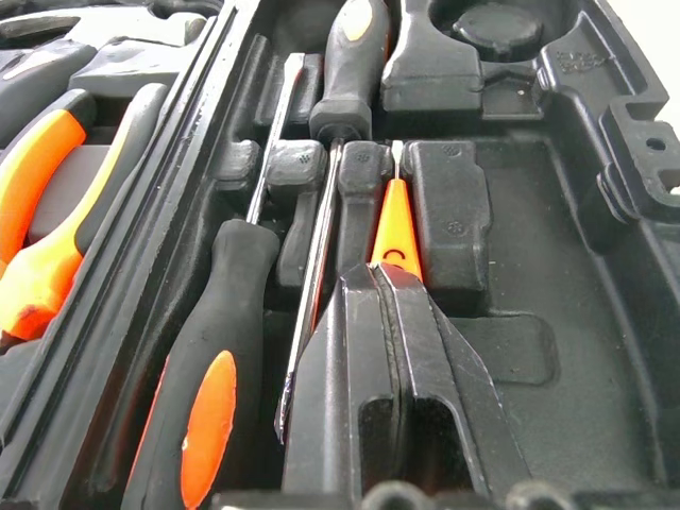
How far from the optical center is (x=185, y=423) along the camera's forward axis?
84 millimetres

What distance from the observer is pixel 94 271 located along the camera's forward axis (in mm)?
106

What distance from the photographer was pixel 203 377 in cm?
9.0

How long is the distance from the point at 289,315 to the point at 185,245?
0.113 feet

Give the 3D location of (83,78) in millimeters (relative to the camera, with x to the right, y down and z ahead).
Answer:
(-103, -73, 168)

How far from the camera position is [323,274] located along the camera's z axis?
0.110m

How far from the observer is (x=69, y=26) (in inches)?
8.03

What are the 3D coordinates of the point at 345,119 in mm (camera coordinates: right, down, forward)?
(2, -45, 136)

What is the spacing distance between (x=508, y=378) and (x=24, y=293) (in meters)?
0.123

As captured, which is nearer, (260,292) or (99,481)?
(99,481)

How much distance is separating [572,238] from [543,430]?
5.6cm

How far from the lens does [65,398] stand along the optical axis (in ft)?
0.291

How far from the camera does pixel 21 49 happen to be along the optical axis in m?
0.201

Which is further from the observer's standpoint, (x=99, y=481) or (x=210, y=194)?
(x=210, y=194)

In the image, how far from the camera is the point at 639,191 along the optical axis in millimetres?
105

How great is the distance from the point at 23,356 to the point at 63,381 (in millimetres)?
18

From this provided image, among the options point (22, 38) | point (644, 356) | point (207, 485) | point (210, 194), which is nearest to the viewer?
point (207, 485)

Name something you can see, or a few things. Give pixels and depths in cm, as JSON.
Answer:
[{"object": "slim orange tester pen", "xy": [395, 224], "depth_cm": 11.4}]
